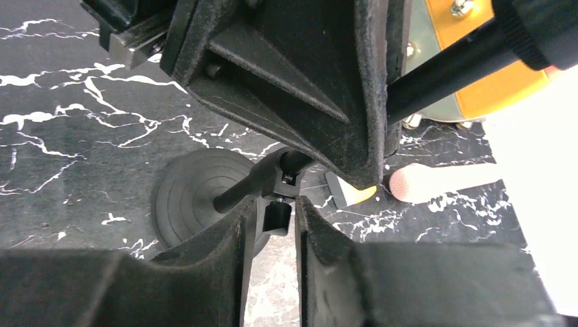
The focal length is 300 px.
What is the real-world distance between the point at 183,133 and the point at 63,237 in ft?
0.412

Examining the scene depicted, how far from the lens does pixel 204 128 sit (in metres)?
0.293

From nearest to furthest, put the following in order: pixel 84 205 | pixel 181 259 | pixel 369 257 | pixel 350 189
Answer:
pixel 369 257 → pixel 181 259 → pixel 84 205 → pixel 350 189

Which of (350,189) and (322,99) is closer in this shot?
(322,99)

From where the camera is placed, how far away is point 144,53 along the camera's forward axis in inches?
3.15

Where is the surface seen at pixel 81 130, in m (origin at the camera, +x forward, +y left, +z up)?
(0.245, 0.174, 0.030)

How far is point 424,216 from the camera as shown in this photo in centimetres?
39.2

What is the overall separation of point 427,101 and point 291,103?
0.139 feet

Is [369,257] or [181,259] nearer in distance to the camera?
[369,257]

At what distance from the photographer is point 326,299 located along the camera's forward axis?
53mm

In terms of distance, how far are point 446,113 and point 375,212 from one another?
14.3 cm

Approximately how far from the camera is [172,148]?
0.274 meters

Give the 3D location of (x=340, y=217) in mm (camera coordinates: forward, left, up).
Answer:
(334, -57, -58)

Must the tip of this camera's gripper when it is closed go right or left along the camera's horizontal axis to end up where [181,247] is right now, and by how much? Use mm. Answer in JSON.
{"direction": "left", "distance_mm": 22}

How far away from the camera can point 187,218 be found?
0.262 m

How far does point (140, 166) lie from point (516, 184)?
57.2 cm

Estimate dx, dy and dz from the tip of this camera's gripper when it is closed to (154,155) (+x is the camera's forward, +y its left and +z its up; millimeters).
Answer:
(116, 114, 27)

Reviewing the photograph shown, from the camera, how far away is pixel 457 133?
0.478m

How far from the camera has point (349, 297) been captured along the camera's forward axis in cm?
4.1

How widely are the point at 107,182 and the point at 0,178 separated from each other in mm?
67

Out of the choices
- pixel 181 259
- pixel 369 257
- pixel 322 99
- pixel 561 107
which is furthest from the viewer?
pixel 561 107

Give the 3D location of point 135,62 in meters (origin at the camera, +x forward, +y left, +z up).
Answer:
(0.080, 0.042, 0.028)

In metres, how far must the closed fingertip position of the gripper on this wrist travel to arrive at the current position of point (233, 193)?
0.077

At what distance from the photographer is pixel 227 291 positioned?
8.1 centimetres

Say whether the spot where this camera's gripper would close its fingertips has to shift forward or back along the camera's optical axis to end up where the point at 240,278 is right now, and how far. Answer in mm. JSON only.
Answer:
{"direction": "back", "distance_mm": 48}

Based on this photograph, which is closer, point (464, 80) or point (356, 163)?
point (464, 80)

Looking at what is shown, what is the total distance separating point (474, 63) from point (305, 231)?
0.066 metres
